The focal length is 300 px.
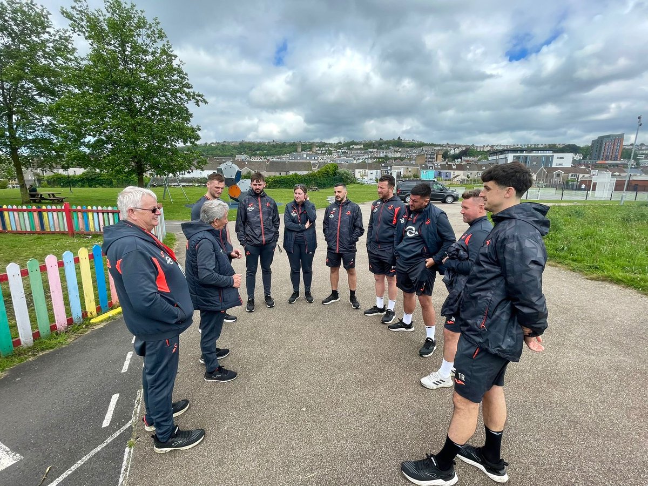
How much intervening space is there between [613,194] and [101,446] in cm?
4834

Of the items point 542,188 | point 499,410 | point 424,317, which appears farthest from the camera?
point 542,188

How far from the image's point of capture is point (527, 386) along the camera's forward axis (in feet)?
10.3

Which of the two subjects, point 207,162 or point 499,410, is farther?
point 207,162

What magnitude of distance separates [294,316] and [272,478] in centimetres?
272

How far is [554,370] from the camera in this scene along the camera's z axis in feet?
11.1

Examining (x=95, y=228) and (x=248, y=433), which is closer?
(x=248, y=433)

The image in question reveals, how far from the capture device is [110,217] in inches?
408

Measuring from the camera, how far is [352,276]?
509 centimetres

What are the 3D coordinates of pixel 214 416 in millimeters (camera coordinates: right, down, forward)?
(-989, 1558, 2730)

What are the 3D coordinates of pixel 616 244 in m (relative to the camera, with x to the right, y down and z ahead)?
(7.69, 0.05, 7.96)

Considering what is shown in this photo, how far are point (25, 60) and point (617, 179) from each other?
69.0m

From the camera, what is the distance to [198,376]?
10.8ft

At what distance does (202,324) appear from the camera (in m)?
3.15

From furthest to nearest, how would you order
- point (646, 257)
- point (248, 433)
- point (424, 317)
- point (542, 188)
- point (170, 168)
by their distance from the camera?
1. point (542, 188)
2. point (170, 168)
3. point (646, 257)
4. point (424, 317)
5. point (248, 433)

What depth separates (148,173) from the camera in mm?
23906

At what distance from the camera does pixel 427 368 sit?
3.43 metres

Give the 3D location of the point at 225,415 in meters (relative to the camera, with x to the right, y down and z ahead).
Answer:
(-0.89, 1.56, 2.74)

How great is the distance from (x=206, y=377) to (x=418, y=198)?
3.08 m

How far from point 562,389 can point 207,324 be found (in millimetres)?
3675

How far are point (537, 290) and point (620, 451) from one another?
1820 mm

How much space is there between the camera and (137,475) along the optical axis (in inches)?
85.5

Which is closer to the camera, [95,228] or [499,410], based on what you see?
[499,410]
